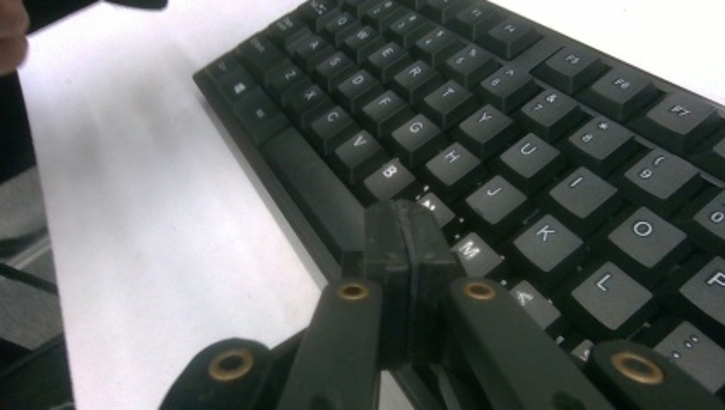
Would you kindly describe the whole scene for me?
A black keyboard with white lettering lies at an angle on a white tabletop, and a dark gripper with brass-coloured round fittings reaches in from the bottom. Part of a person's fingers shows at the upper left edge. Beyond the left side of the table, a greyish floor and some dark shapes can be seen.
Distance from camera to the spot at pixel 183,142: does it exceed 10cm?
yes
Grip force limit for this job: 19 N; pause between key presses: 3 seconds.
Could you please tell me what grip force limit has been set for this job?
19 N
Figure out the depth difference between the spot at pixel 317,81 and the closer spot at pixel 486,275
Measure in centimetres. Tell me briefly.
About 6.6cm further away.
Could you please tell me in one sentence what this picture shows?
A dark gripper with its jaws together is held over a black computer keyboard resting on a white surface.
